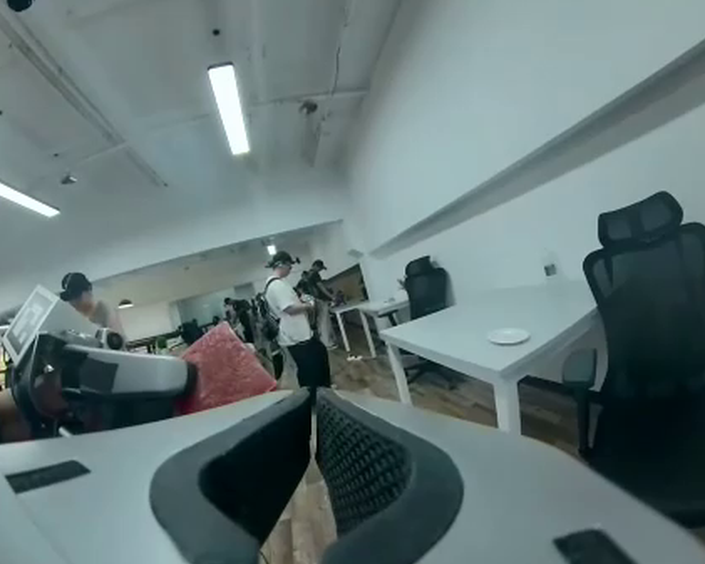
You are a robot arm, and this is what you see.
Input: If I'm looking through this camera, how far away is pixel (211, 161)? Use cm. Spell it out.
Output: Two hundred ninety-nine centimetres
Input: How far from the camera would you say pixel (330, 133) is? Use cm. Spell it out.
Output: Two hundred ninety-eight centimetres
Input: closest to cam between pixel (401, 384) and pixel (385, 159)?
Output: Pixel (401, 384)
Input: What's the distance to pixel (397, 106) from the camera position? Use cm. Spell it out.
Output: One hundred ninety-seven centimetres
